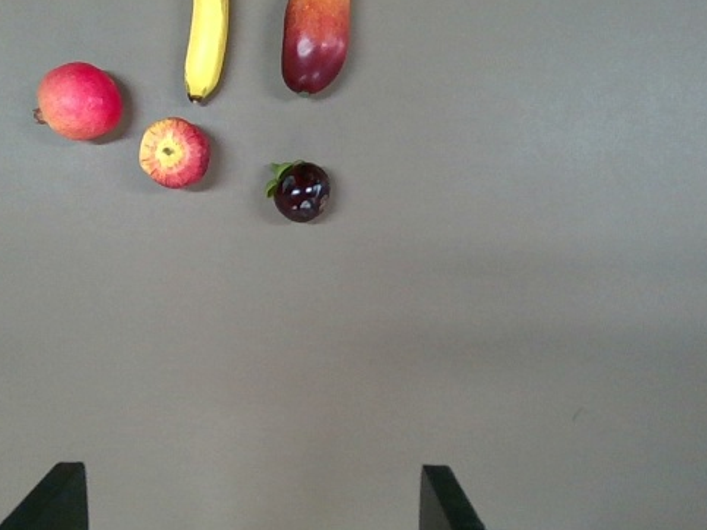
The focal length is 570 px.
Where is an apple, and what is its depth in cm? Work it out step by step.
Position in the image: (174, 151)
Edge pixels: (139, 152), (210, 152)
Apparent span = 210 - 139 = 71 px
Physical span ≈ 6.8 cm
Distance from the camera = focal length · physical span / apparent span = 570 · 6.8 / 71 = 54.6 cm
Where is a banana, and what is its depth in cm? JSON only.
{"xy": [204, 3], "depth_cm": 55.3}
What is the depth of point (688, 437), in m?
0.652
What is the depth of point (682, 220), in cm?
60.7
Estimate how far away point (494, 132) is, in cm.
60.0
